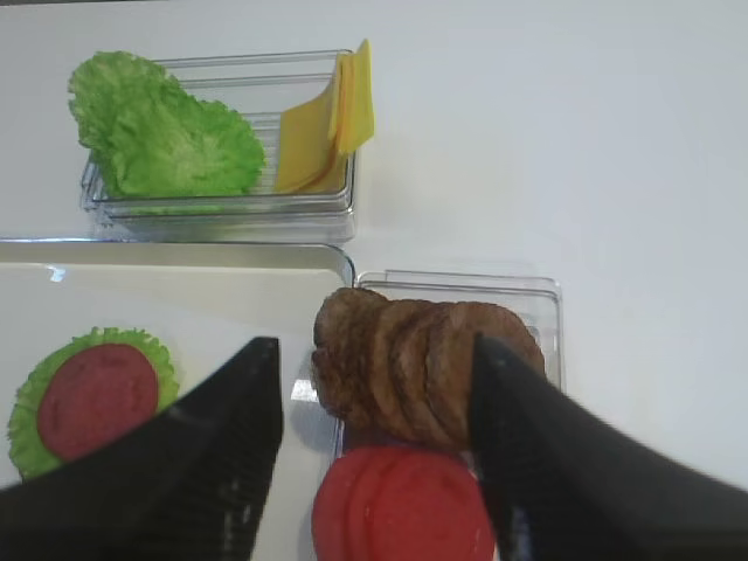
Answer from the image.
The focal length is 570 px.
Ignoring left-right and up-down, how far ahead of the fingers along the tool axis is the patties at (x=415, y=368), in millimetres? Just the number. 190
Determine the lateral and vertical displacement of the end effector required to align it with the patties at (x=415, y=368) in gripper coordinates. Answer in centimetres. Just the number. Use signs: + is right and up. (2.5, -11.7)
